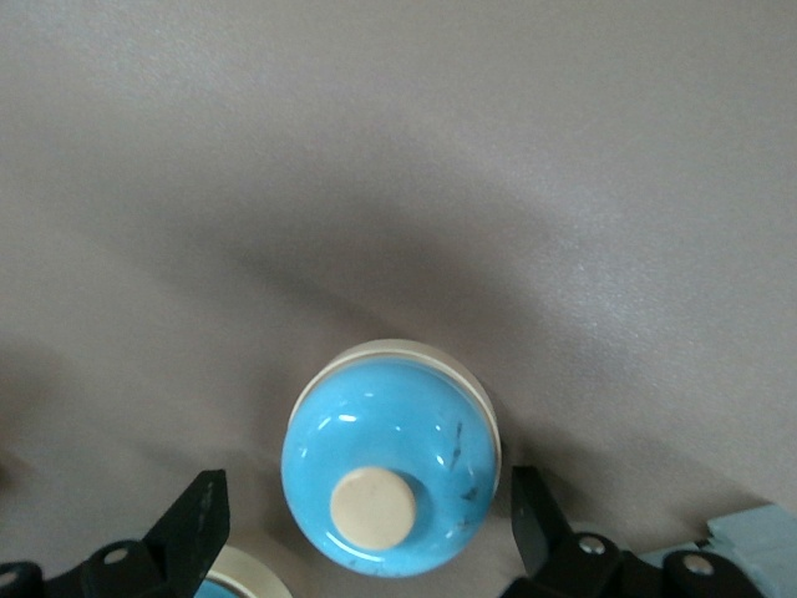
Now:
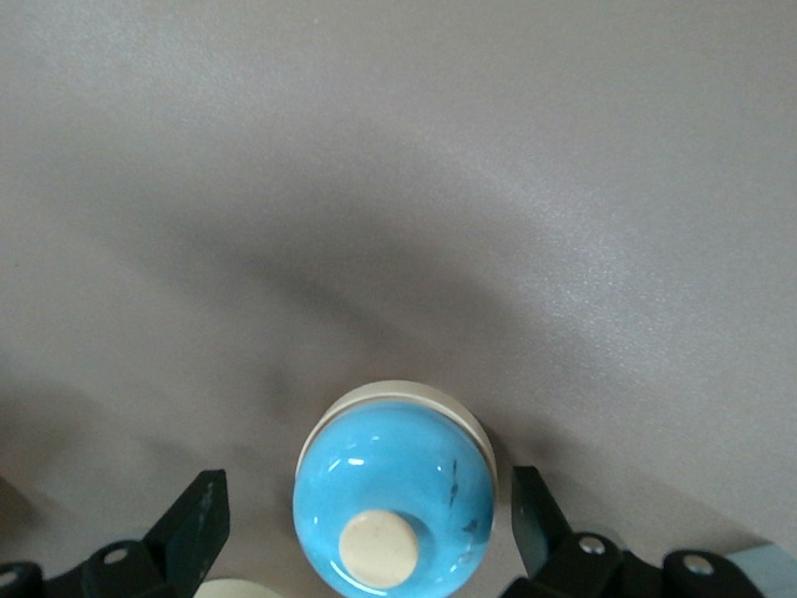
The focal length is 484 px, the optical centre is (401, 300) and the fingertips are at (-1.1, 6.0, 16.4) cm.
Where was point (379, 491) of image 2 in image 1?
[374, 448]
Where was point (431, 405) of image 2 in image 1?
[432, 364]
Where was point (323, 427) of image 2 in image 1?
[313, 388]
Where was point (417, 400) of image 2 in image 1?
[417, 357]
